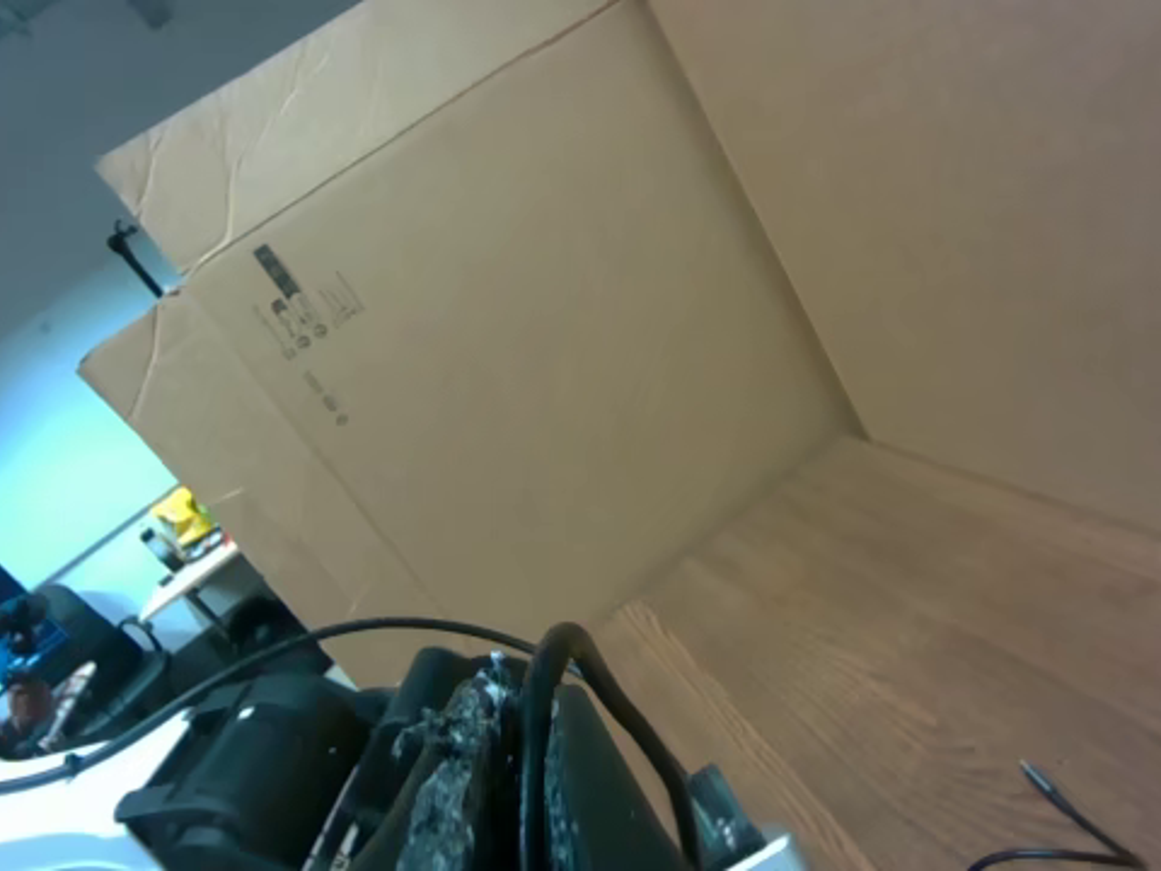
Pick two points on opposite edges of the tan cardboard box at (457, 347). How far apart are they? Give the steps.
Physical span ≈ 79.3 cm
Endpoints: (284, 57), (610, 603)
Span in the image = √((610 − 284)² + (603 − 57)²) = 636 px
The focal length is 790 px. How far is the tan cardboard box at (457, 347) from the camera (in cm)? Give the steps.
Distance from the camera = focal length × physical span ÷ span in the image = 790 × 79.3 ÷ 636 = 98.5 cm
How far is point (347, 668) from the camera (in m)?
1.020
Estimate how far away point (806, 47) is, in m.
0.709
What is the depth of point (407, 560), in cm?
101.1
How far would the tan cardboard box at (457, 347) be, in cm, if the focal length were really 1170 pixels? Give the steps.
Distance from the camera = focal length × physical span ÷ span in the image = 1170 × 79.3 ÷ 636 = 145.9 cm
